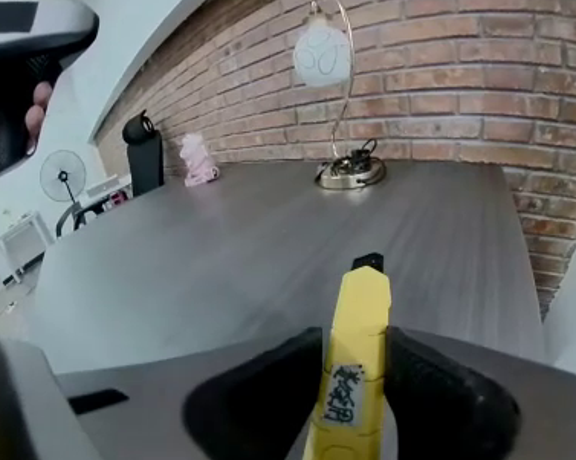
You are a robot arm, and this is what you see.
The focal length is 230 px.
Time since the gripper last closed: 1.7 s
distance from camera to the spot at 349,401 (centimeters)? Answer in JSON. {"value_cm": 9}
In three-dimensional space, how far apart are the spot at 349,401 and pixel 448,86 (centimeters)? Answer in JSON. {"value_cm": 59}
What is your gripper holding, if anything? My gripper is holding a slim yellow object with a label on it, which looks like a utility knife.
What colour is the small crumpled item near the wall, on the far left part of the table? Pale pink.
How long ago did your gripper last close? My gripper last closed 1.7 seconds ago.
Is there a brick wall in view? Yes, a brick wall runs behind the table.
